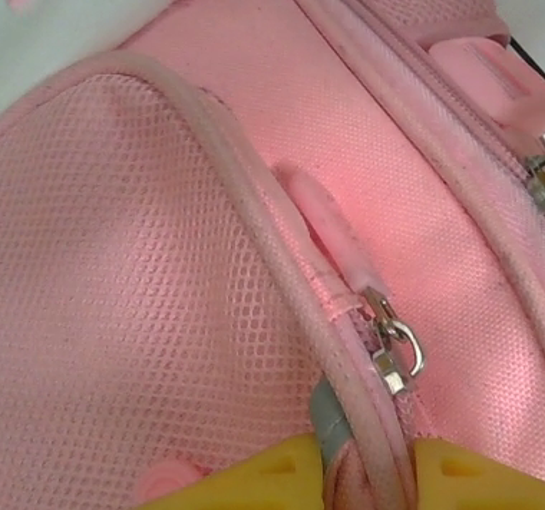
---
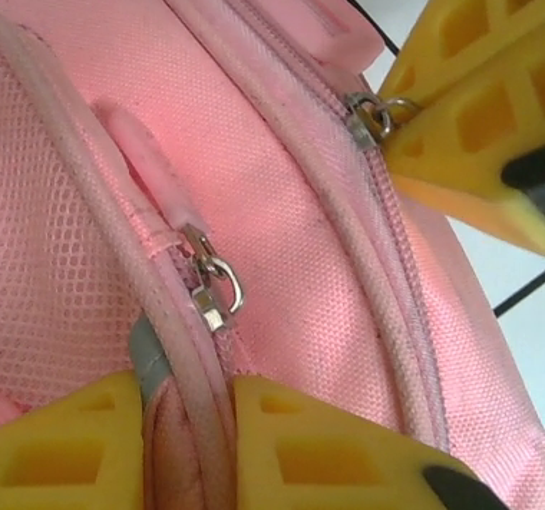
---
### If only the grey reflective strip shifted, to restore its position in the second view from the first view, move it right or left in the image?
Left.

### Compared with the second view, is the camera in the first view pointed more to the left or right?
Left.

